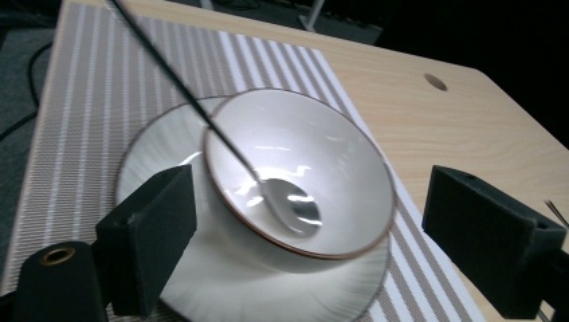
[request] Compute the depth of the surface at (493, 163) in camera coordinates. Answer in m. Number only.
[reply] 0.41
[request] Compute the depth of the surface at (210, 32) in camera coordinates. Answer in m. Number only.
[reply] 0.35
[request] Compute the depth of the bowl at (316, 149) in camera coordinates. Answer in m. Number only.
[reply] 0.20
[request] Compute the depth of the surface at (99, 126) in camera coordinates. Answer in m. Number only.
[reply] 0.22
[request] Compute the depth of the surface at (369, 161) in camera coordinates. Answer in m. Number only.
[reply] 0.19
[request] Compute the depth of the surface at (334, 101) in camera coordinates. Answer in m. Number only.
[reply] 0.36
